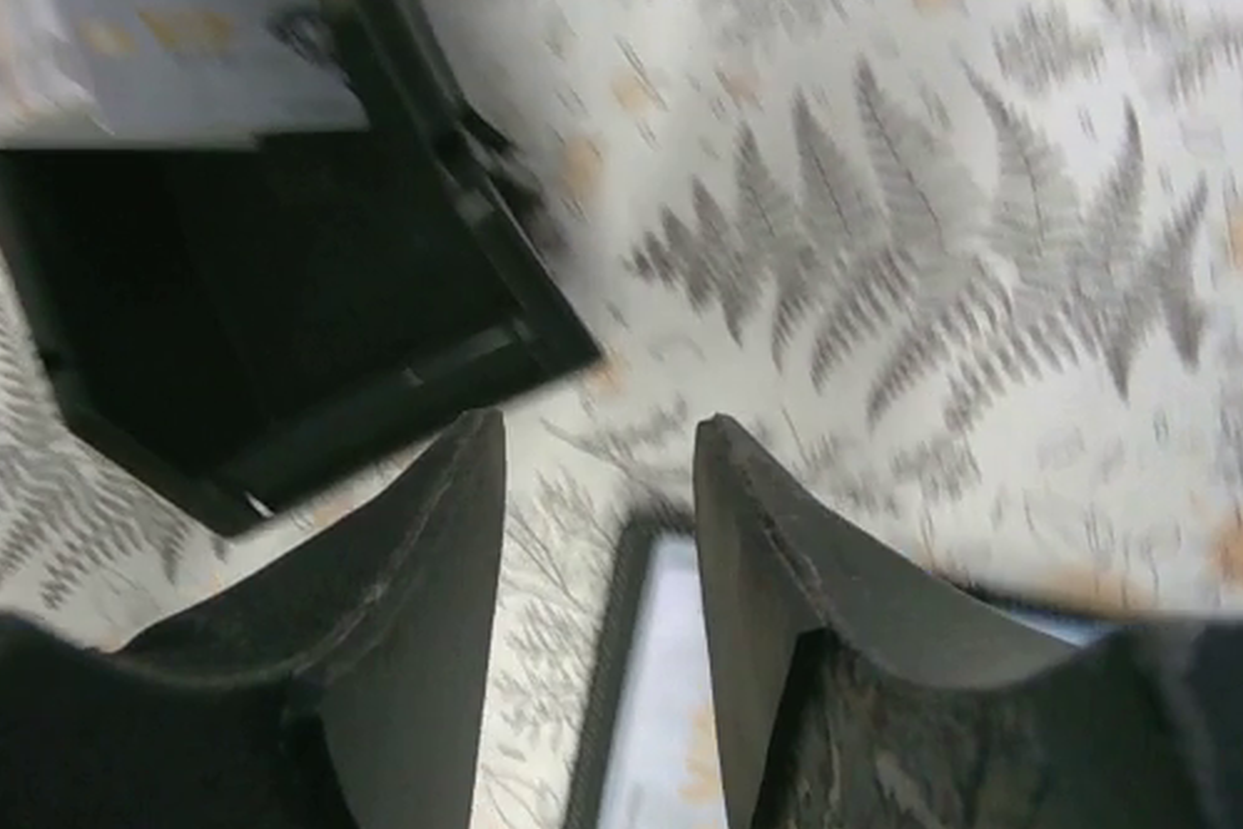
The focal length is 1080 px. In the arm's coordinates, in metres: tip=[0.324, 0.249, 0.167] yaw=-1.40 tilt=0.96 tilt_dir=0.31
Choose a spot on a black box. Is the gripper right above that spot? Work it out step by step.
Black box: pixel (287, 292)
Where the gripper would land: (718, 407)
Offset right in the picture ≈ -0.131 m
Offset up in the picture ≈ 0.036 m
Picture right, in the arm's axes = (cos(yaw), sin(yaw)) = (cos(-1.40), sin(-1.40)) = (0.170, -0.985)
Picture up, in the arm's axes = (-sin(yaw), cos(yaw)) = (0.985, 0.170)
Move = offset right × picture right + offset up × picture up = -0.131 × (0.170, -0.985) + 0.036 × (0.985, 0.170) = (0.013, 0.135) m
Goal = tip + move = (0.324, 0.249) + (0.013, 0.135) = (0.337, 0.384) m
Distance to move = √(0.013² + 0.135²) = 0.136 m
Lined up (within 0.02 m)? 0.136 ≥ 0.02, so no
